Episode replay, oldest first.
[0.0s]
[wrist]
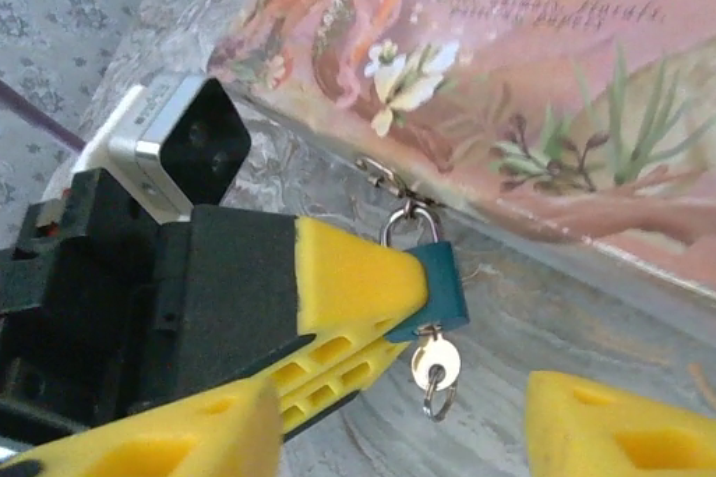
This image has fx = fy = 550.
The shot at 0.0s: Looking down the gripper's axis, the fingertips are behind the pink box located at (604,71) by 0.049m.
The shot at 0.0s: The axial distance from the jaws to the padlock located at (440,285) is 0.063m.
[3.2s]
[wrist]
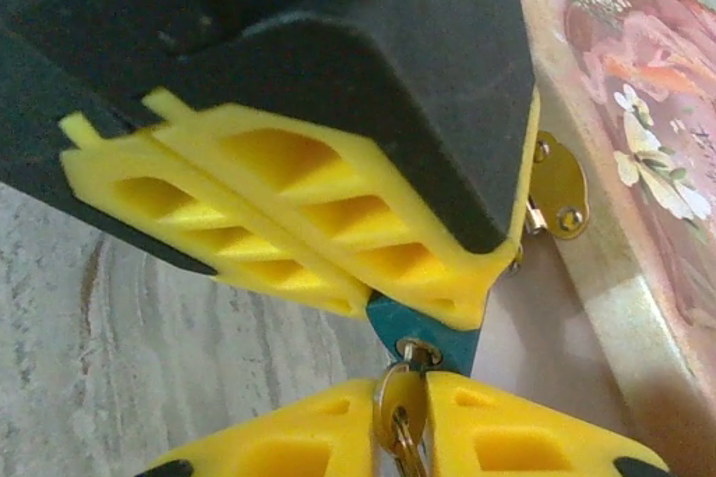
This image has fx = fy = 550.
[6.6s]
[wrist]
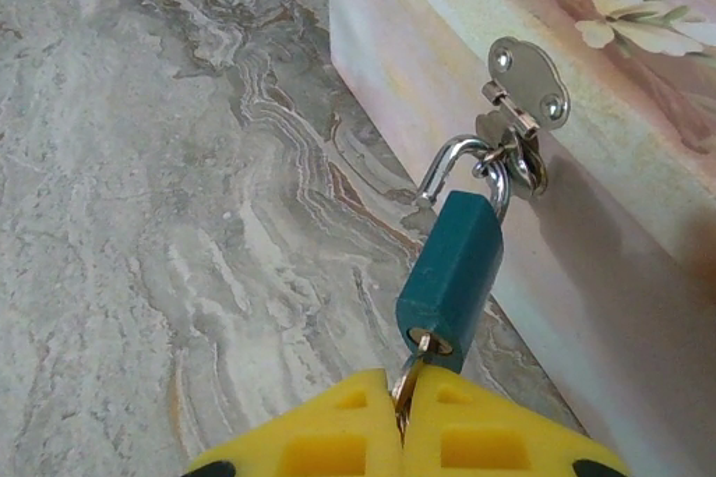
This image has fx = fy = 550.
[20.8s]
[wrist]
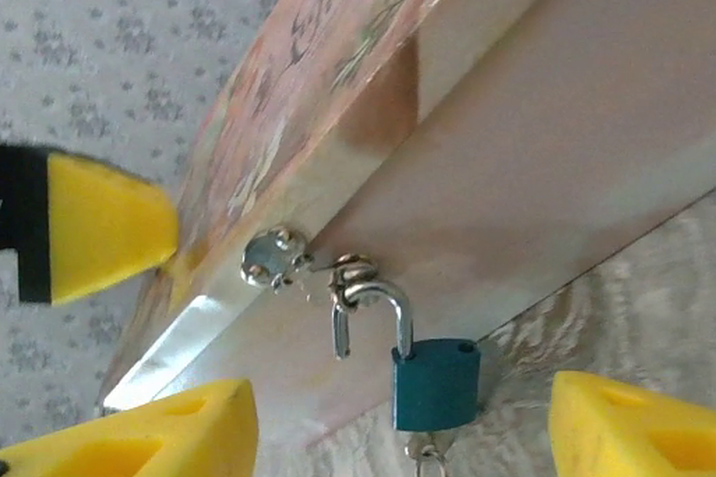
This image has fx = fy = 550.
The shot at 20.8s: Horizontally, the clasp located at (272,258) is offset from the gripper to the left.
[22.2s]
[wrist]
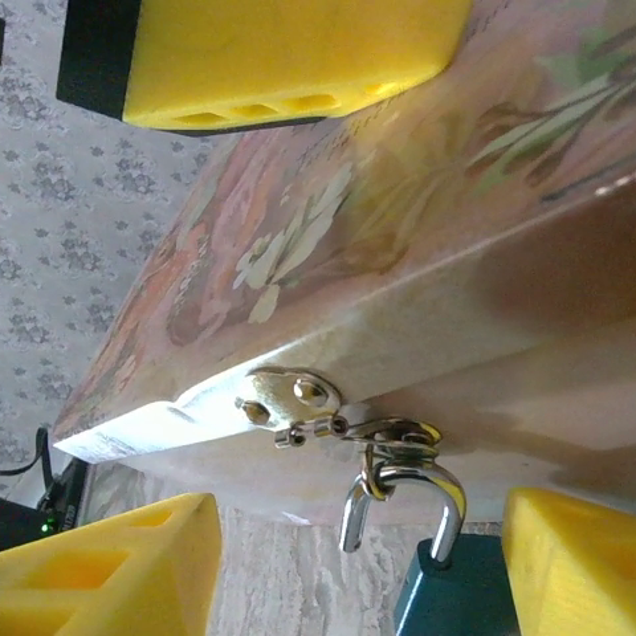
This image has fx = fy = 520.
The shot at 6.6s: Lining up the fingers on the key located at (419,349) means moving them 0.003m right and 0.010m up.
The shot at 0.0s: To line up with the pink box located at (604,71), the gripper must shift right.
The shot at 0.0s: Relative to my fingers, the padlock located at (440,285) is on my right.
